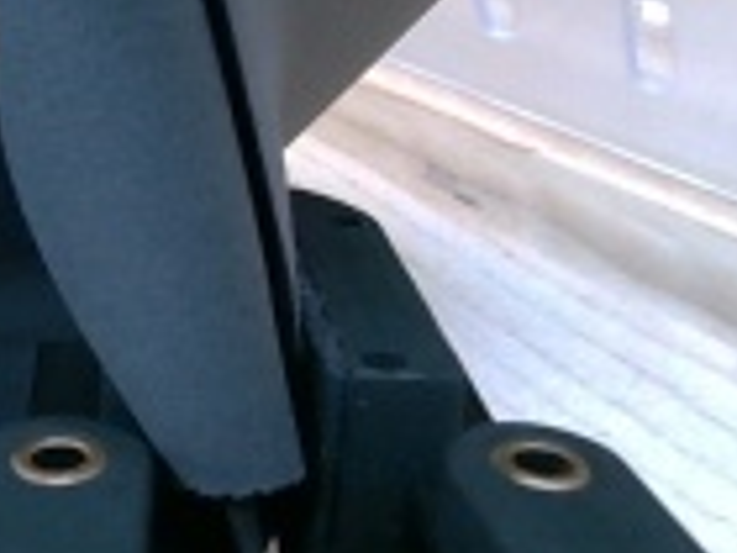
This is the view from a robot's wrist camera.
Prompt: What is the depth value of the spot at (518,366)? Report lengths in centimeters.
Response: 25.1

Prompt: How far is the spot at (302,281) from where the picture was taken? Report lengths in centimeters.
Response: 9.1

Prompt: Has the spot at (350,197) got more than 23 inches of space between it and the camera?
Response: no

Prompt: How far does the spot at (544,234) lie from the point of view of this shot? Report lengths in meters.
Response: 0.271

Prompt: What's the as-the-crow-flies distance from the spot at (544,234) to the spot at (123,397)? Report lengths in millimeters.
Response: 198

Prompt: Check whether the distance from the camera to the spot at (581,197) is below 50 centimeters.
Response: yes

